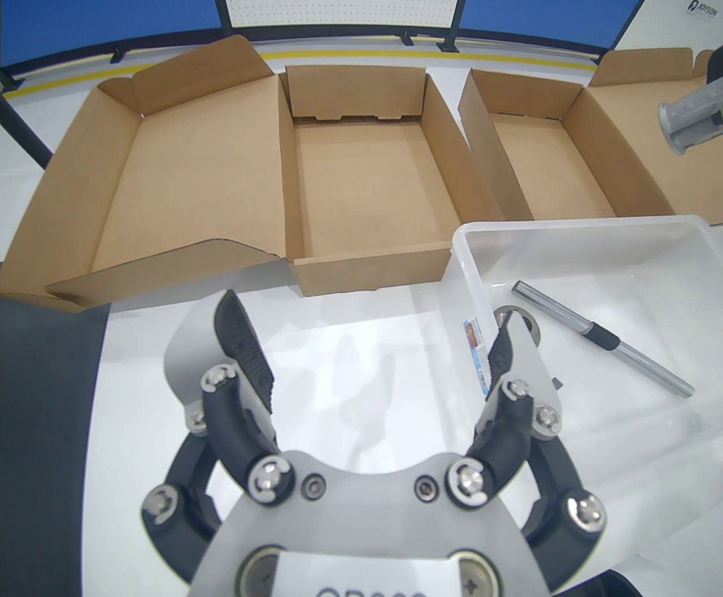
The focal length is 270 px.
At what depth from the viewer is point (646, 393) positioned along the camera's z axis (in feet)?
0.87

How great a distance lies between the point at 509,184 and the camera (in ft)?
1.03

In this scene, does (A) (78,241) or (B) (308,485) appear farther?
(A) (78,241)

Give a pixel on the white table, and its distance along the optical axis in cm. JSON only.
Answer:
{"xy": [339, 350], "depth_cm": 26.4}

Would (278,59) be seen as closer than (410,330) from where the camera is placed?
No

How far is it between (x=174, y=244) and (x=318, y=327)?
15.8 cm

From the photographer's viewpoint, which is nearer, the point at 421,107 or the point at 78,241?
the point at 78,241

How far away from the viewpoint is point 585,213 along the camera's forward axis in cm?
36.9

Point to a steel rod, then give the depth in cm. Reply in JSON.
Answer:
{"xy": [597, 338], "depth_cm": 27.5}

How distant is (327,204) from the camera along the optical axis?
1.099 feet

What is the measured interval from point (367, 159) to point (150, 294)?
1.037ft

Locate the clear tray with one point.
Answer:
(565, 226)

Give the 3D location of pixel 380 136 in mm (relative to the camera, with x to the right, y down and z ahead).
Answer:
(37, -245, 395)

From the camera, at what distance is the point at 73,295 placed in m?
0.20

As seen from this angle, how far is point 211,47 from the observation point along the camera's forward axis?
301mm

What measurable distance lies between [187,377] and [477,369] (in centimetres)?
19.7

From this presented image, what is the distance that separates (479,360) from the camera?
20.5 cm

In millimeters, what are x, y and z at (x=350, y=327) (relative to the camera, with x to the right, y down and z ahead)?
(-5, 25, 275)

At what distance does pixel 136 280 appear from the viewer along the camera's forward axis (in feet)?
0.68

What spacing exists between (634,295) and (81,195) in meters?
0.64
